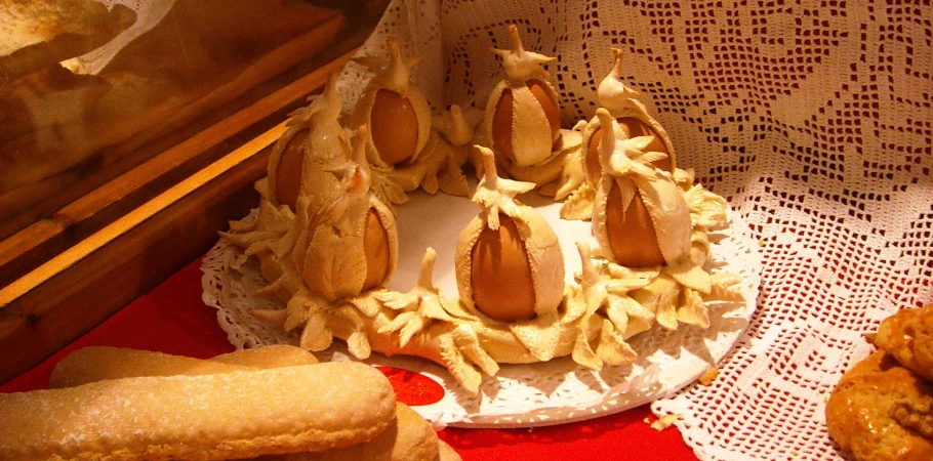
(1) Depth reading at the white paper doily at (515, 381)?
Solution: 0.707 m
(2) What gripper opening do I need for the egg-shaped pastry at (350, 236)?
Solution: 0.048 m
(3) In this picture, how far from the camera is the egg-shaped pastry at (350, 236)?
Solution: 0.710 m
